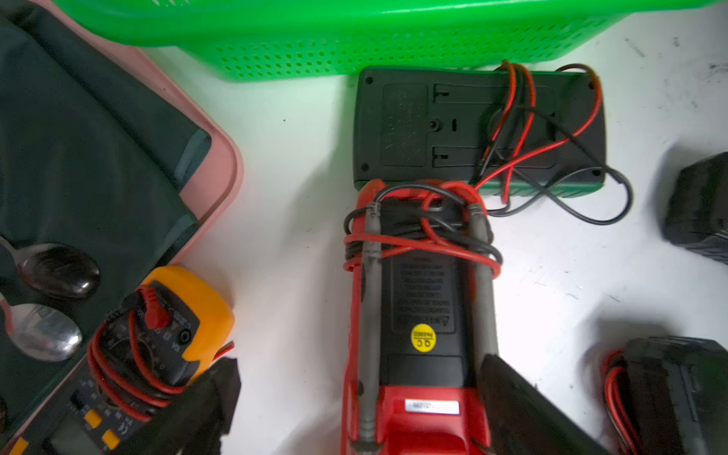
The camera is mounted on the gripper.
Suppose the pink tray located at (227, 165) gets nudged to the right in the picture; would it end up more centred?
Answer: Yes.
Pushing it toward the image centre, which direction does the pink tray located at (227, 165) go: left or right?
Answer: Right.
